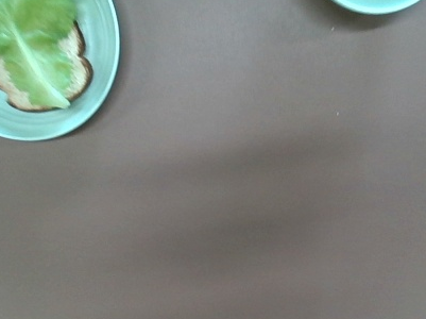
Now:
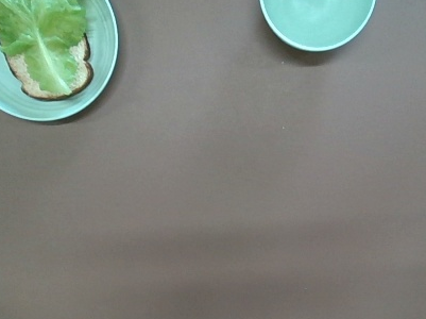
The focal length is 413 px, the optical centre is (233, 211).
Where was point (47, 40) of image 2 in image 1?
[28, 37]
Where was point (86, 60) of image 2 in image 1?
[81, 55]
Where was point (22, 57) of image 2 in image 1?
[2, 62]
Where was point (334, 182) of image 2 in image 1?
[404, 174]
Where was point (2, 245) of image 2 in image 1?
[18, 283]
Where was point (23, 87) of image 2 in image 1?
[10, 99]
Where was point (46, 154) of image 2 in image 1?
[50, 176]
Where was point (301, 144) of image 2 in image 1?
[361, 131]
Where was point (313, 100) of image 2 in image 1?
[375, 74]
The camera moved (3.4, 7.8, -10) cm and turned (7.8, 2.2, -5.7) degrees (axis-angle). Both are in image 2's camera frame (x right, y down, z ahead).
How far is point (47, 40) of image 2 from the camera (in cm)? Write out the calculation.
Same point in image 1: (28, 37)
Lens distortion: small
Without the rotation = (28, 37) rotated by (-7.8, -2.2, 5.7) degrees = (34, 78)
Shift in y = 78 - 40 = 38 px
Pixels from centre = 78 - 211 = -133 px
Depth = (focal length * move down - pixels from centre * move ahead) / shift = (413 * 7.8 - (-133) * (-10)) / 38 = (3221.4 - 1330) / 38 = 1891.4 / 38 = 49.8 cm
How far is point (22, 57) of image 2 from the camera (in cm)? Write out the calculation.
Same point in image 1: (2, 62)
Lens distortion: small
Without the rotation = (2, 62) rotated by (-7.8, -2.2, 5.7) degrees = (4, 98)
Shift in y = 98 - 57 = 41 px
Pixels from centre = 98 - 211 = -113 px
Depth = (focal length * move down - pixels from centre * move ahead) / shift = (413 * 7.8 - (-113) * (-10)) / 41 = (3221.4 - 1130) / 41 = 2091.4 / 41 = 51.0 cm
